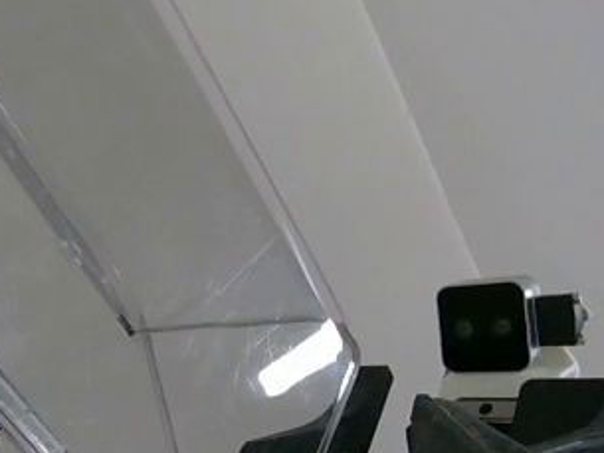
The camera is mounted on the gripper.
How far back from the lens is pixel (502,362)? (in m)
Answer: Estimated at 0.348 metres.
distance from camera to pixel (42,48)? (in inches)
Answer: Depth: 19.9 inches.
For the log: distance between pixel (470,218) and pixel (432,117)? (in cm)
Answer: Best guess: 8.3 centimetres.
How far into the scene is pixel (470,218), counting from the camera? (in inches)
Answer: Depth: 23.4 inches.
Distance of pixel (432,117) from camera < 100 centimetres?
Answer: Yes
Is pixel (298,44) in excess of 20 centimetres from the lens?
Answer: Yes
